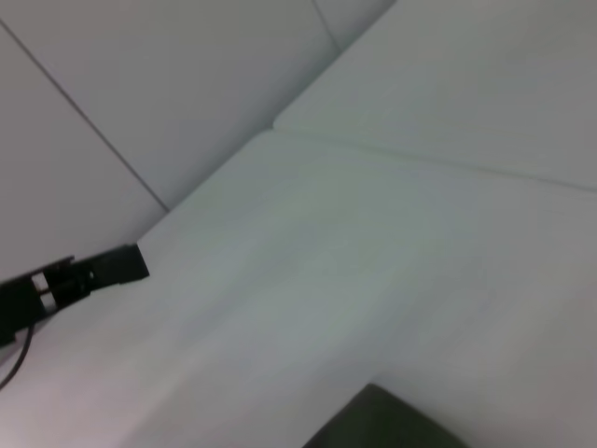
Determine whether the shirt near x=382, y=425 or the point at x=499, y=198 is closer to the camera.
the shirt near x=382, y=425
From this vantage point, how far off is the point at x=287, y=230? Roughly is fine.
~0.65 m
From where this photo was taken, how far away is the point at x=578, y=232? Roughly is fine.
~0.45 m
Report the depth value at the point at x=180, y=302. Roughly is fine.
~0.65 m
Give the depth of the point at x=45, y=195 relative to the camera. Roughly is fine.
~0.76 m
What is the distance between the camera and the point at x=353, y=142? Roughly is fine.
~0.72 m
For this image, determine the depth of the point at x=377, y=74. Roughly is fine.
~0.82 m
